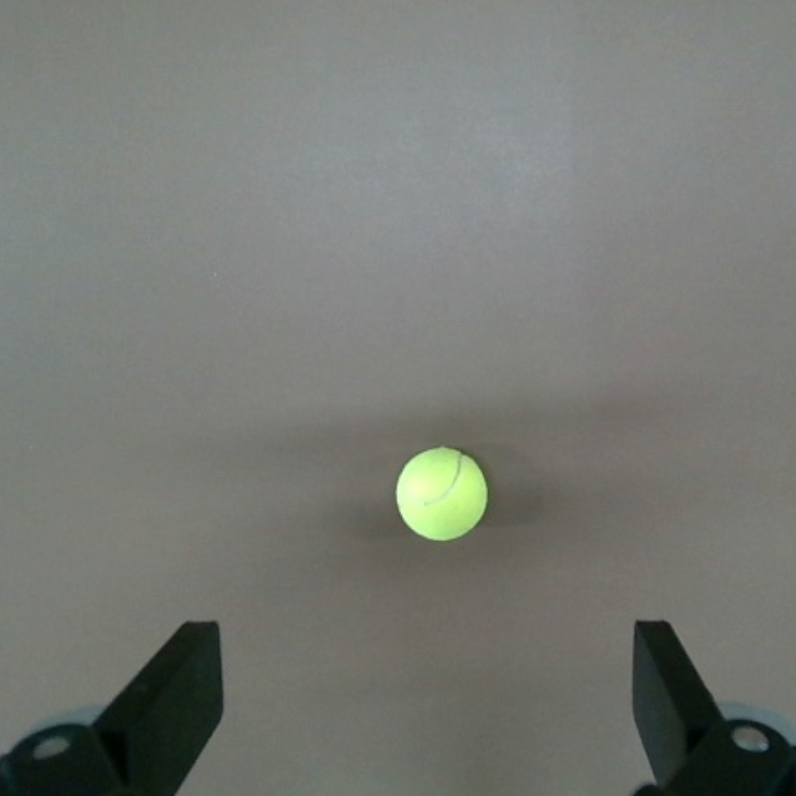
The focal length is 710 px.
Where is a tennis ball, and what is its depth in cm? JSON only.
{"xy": [441, 492], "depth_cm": 51.2}
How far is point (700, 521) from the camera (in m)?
0.575
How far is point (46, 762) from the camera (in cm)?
10.0
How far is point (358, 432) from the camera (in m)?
0.562
